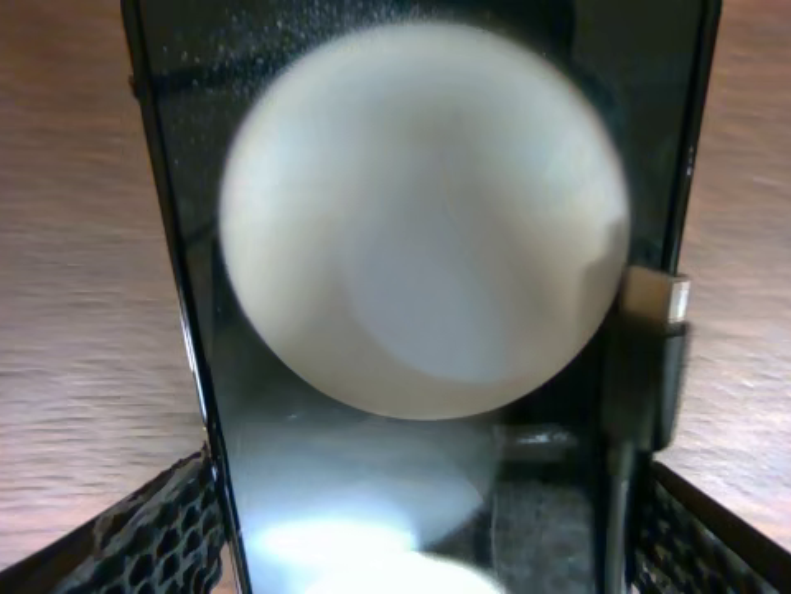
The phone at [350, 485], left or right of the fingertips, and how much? 0.5 inches to the left.
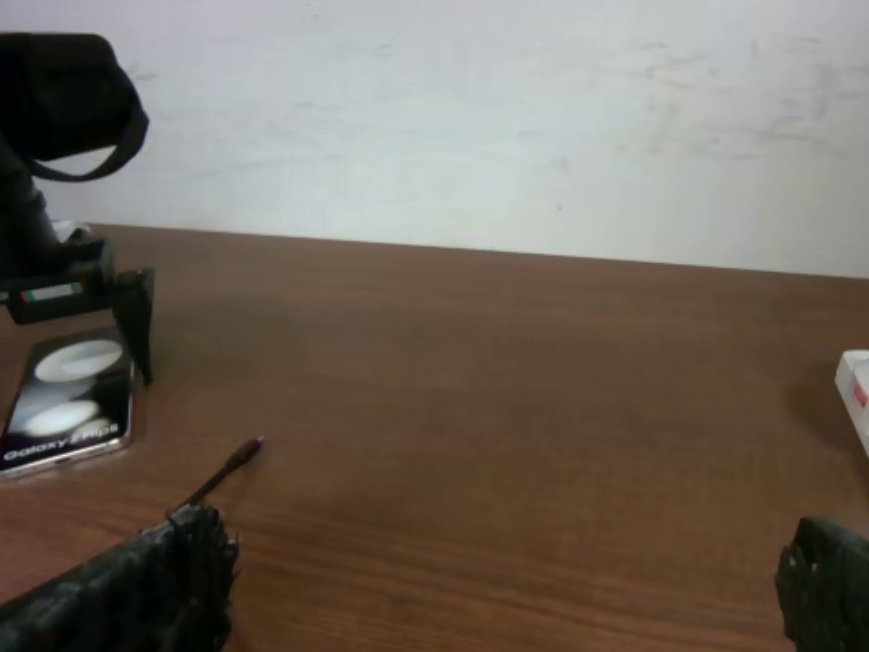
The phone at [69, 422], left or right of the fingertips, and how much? 11.5 inches to the left.
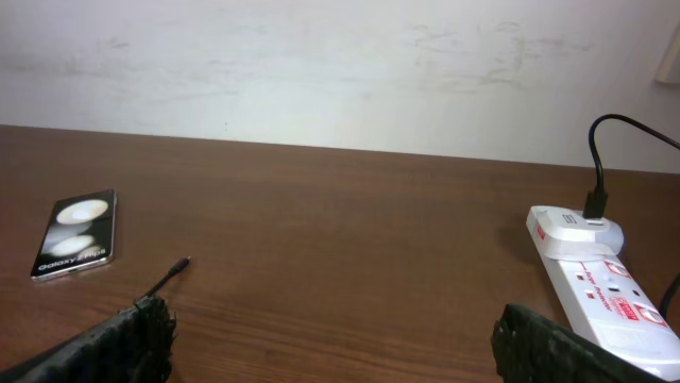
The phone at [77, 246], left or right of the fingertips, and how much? 11.6 inches to the left.
